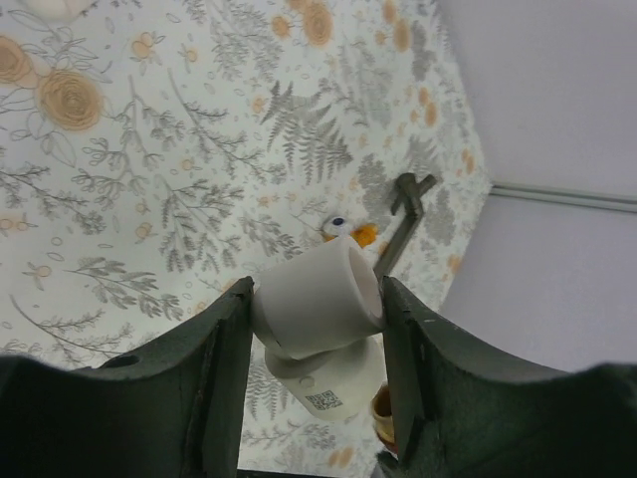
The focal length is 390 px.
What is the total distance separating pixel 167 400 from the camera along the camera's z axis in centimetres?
6.5

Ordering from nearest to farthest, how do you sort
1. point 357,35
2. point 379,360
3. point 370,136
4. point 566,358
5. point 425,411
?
point 425,411 < point 379,360 < point 357,35 < point 370,136 < point 566,358

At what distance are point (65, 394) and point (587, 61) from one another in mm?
738

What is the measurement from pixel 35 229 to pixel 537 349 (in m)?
0.833

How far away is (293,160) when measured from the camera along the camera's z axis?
1.418 ft

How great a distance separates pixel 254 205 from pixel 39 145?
7.49 inches

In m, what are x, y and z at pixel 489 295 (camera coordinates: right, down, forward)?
(0.366, 0.122, 0.864)

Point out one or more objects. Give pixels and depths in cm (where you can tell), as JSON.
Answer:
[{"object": "orange faucet", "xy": [363, 236]}, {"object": "white elbow fitting", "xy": [317, 300], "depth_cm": 12.3}]

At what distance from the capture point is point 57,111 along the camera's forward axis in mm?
261

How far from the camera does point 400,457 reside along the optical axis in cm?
11.5

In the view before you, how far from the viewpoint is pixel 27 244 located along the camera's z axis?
0.864ft

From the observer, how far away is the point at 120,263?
31.3 centimetres

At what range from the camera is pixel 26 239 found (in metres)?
0.262

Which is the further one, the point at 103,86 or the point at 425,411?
the point at 103,86

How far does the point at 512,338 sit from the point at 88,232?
789mm

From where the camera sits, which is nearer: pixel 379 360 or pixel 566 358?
pixel 379 360

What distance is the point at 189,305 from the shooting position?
37.0 centimetres

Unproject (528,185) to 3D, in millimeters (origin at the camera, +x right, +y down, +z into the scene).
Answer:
(477, -127, 908)
